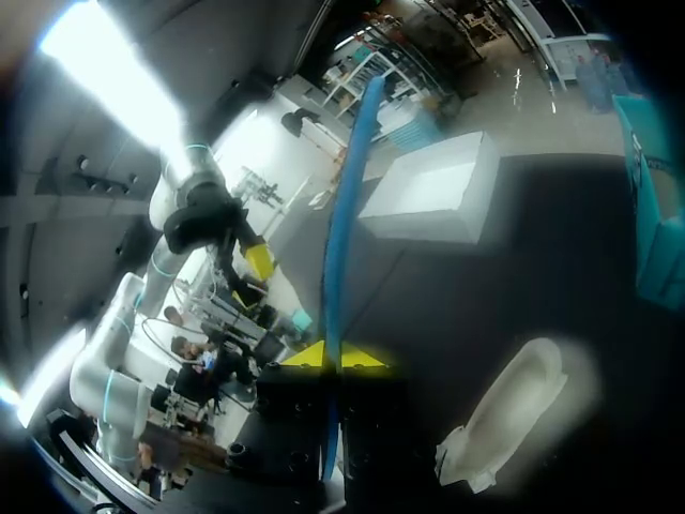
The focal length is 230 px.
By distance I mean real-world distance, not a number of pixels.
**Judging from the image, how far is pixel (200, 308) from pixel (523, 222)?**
Looks like 207.0 cm.

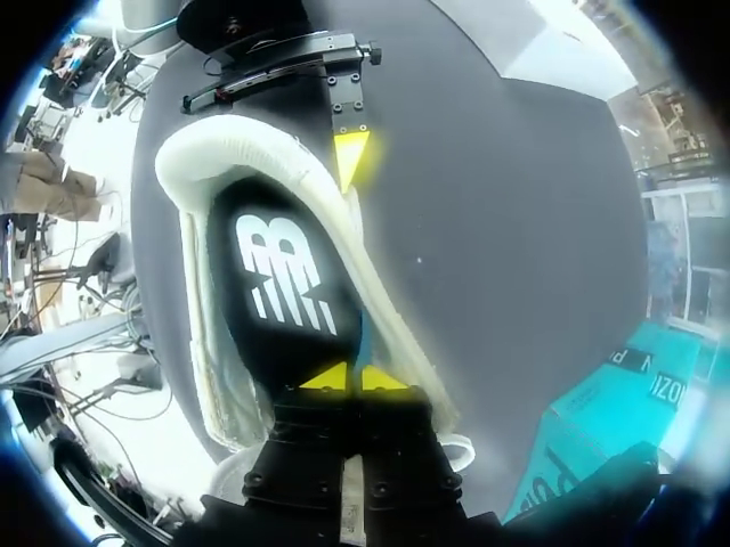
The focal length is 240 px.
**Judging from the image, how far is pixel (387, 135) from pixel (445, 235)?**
Looks like 8.7 cm.

